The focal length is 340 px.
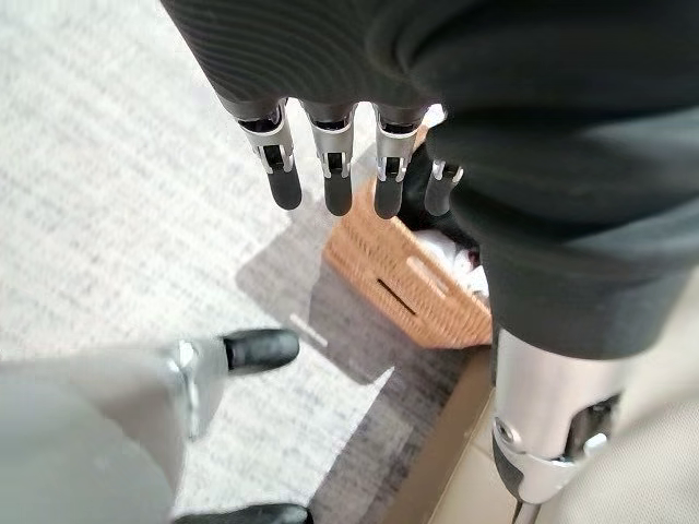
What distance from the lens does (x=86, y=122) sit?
0.506 meters

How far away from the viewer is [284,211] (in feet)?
1.920

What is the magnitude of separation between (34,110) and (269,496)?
2.161 ft

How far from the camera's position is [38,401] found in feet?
0.670

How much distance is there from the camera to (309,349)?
1.830ft

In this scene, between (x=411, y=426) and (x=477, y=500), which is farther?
(x=411, y=426)

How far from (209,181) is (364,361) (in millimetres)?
394

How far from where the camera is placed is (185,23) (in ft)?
0.224

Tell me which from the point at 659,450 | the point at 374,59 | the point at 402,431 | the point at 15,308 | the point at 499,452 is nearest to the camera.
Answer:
the point at 374,59

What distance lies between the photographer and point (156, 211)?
0.517m

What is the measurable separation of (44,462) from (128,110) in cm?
53.4

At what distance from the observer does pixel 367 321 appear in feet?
1.966

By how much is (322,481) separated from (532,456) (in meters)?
0.534

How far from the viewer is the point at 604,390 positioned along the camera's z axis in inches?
2.39

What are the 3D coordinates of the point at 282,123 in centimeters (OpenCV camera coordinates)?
(-2.8, -6.0, 12.9)

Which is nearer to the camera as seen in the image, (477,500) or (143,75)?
(477,500)

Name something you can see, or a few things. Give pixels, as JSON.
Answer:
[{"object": "basket", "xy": [410, 290]}]

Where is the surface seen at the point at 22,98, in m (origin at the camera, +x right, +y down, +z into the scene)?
(-0.485, -0.266, 0.484)
